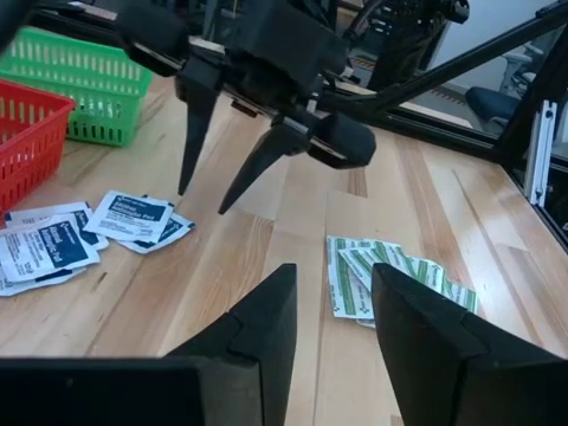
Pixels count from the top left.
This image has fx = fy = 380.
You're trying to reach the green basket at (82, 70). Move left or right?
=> Left.
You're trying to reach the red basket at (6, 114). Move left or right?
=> Left.
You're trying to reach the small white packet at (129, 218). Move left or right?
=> Left.
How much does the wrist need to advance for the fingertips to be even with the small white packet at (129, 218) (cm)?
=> 16.2 cm.
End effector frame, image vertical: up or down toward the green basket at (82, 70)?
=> Up.
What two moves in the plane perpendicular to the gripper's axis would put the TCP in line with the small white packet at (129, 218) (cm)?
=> Left: 13.5 cm, down: 4.0 cm.
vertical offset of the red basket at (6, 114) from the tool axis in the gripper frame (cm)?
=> Up: 3.1 cm.
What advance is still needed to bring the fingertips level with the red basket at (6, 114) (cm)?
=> 19.6 cm.
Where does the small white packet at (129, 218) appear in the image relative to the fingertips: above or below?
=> Above.
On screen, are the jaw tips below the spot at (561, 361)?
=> No.
